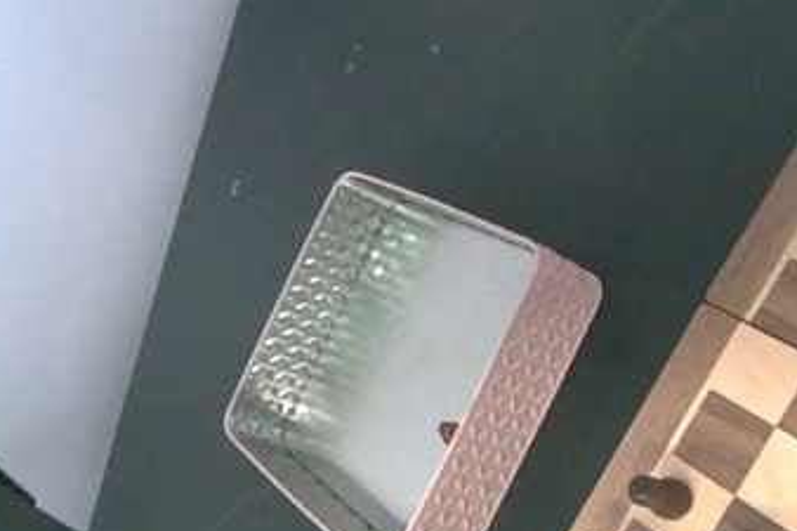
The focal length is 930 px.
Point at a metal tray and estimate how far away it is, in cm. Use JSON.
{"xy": [420, 317], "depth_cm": 52.2}
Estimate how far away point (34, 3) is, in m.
0.767
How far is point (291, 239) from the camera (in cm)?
64.7
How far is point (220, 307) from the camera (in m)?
0.684
